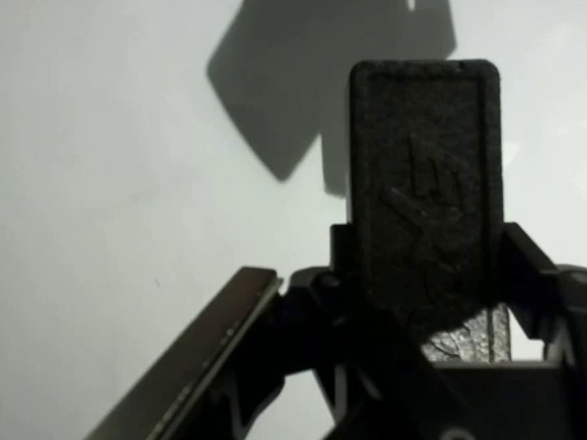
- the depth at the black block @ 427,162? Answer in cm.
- 16.0 centimetres
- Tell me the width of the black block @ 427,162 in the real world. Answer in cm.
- 4.9 centimetres
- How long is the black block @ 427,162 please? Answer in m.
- 0.092 metres
